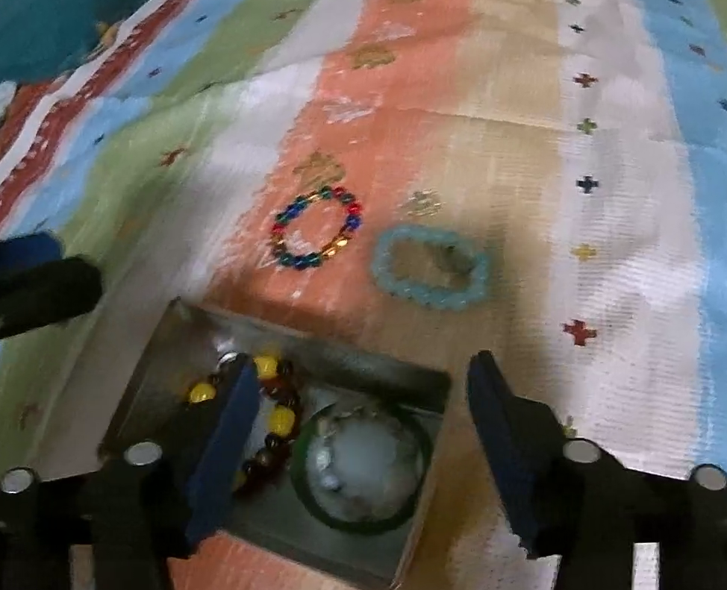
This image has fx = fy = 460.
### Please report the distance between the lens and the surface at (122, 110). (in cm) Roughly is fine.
42

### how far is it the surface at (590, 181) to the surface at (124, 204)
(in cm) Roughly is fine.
36

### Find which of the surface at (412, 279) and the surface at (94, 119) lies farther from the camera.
surface at (94, 119)

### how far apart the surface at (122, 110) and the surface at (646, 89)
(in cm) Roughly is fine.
52

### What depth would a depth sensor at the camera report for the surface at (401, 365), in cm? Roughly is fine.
18

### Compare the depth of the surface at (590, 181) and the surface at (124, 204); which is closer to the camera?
surface at (590, 181)

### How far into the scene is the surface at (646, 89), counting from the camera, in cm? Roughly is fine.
31

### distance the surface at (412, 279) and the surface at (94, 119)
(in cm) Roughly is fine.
41

